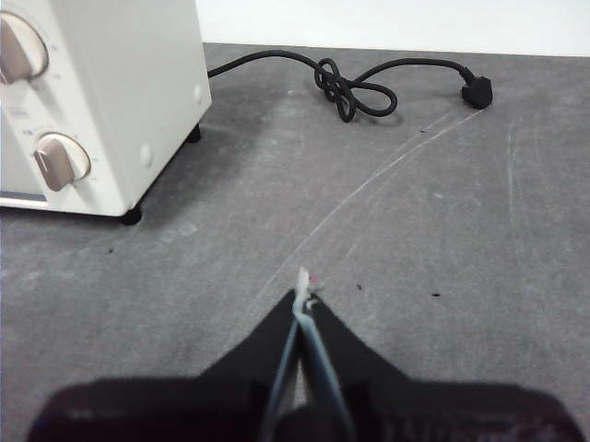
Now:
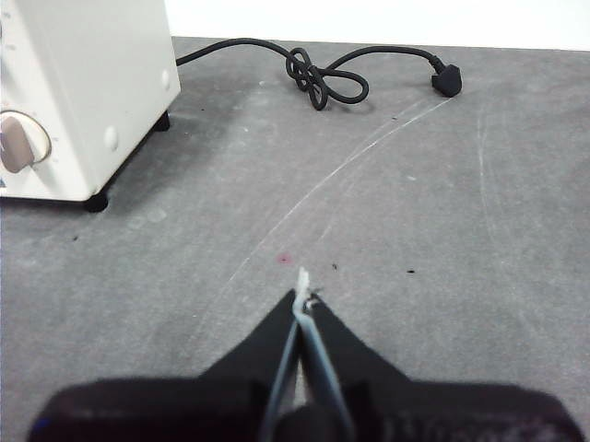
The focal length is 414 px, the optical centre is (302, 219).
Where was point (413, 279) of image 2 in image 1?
[438, 303]
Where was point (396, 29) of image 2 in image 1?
[426, 37]
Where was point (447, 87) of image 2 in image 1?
[477, 99]
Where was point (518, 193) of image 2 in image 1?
[548, 214]
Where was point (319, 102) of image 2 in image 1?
[347, 114]
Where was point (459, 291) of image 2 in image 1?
[484, 317]
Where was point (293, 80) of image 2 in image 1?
[321, 90]
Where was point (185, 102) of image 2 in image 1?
[215, 113]
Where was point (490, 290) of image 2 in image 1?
[517, 317]
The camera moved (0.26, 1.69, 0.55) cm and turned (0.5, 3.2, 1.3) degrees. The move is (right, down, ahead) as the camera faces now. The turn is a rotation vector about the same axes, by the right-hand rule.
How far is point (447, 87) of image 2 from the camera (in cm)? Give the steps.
In image 1: (477, 99)
Lens distortion: small
Corrected for the turn = (477, 99) rotated by (-0.5, -3.2, -1.3) degrees = (447, 102)
Shift in y = 102 - 87 = 15 px
Pixels from centre = 102 - 219 = -117 px
Depth = (focal length * move down - pixels from centre * move ahead) / shift = (414 * 1.69 - (-117) * 0.55) / 15 = (699.66 - (-64.35)) / 15 = 764.01 / 15 = 50.9 cm
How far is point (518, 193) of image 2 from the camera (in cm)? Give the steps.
In image 1: (548, 214)
Lens distortion: small
Corrected for the turn = (548, 214) rotated by (-0.5, -3.2, -1.3) degrees = (518, 213)
Shift in y = 213 - 193 = 20 px
Pixels from centre = 213 - 219 = -6 px
Depth = (focal length * move down - pixels from centre * move ahead) / shift = (414 * 1.69 - (-6) * 0.55) / 20 = (699.66 - (-3.3)) / 20 = 702.96 / 20 = 35.1 cm
